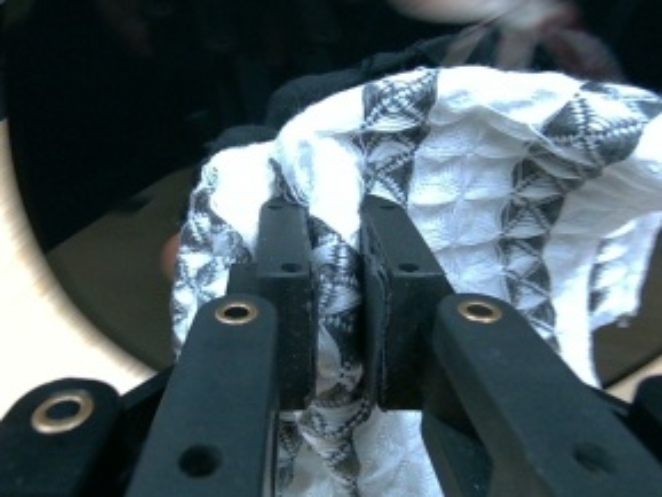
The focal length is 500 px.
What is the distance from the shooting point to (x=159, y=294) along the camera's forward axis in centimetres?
25.2

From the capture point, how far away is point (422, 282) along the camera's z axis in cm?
7.8

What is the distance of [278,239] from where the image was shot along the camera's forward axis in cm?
8.8

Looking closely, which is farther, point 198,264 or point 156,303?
point 156,303

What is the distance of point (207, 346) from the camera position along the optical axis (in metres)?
0.064

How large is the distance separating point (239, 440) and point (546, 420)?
3.2cm

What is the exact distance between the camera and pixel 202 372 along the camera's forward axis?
6.0 cm

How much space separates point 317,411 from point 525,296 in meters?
0.060

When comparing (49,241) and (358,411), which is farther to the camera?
(49,241)

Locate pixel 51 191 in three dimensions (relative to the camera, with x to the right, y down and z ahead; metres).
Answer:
(-0.185, -0.038, 0.315)

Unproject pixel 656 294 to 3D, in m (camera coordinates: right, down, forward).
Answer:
(0.134, 0.019, 0.215)

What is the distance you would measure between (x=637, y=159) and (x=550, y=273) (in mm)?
31

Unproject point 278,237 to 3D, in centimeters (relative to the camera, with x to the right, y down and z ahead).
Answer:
(-1.0, -0.2, 8.9)

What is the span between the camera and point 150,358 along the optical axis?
229mm

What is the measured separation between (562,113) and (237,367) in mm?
81

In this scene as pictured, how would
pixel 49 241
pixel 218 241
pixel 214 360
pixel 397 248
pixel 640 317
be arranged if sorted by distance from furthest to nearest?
pixel 49 241
pixel 640 317
pixel 218 241
pixel 397 248
pixel 214 360

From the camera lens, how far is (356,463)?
0.300 ft

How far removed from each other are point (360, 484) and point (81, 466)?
0.185ft

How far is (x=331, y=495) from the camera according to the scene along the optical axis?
9.5cm

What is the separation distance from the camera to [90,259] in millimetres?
273

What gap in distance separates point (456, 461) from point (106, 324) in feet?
0.725

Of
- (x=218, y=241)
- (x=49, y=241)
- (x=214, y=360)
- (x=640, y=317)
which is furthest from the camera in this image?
(x=49, y=241)

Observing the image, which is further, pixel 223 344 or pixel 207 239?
pixel 207 239
